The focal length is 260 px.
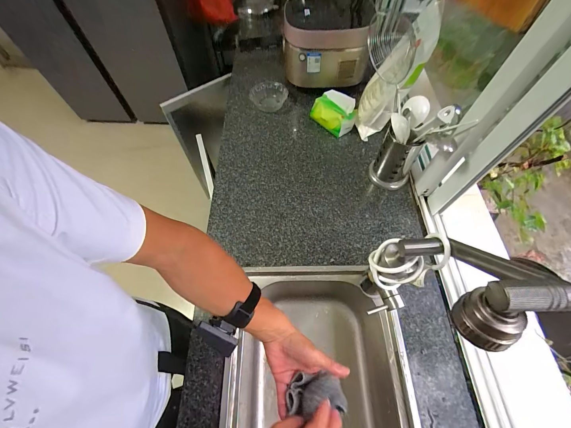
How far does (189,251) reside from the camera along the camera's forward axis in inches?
13.81

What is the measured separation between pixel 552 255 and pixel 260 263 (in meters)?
1.98

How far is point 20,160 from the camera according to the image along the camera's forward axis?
0.20 meters

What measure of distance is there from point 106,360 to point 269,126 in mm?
781

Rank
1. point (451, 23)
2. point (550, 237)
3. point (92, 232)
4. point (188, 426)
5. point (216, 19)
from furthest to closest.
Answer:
point (550, 237)
point (216, 19)
point (451, 23)
point (188, 426)
point (92, 232)

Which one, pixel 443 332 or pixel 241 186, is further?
pixel 241 186

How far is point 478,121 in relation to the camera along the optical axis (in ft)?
1.68

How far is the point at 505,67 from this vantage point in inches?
17.60

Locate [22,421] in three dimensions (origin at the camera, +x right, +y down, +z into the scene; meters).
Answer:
(-0.178, 0.141, 0.174)

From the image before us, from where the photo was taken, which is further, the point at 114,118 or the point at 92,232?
the point at 114,118

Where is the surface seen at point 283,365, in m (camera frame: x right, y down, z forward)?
(-0.004, 0.265, 0.447)

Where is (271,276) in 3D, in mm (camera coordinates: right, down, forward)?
(-34, 155, 636)

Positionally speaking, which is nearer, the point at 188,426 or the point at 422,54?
the point at 188,426

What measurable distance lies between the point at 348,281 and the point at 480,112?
45.4cm

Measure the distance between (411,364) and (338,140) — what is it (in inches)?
25.41

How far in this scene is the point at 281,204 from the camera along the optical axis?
2.396 feet

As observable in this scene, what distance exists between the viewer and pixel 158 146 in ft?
5.89

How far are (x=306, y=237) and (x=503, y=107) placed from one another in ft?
1.58

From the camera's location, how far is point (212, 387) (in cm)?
52.4

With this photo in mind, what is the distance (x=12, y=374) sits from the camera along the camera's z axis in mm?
175

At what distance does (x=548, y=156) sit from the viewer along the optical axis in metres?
1.02

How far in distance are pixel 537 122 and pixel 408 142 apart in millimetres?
224

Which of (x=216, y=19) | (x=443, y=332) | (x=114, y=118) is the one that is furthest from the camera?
(x=114, y=118)
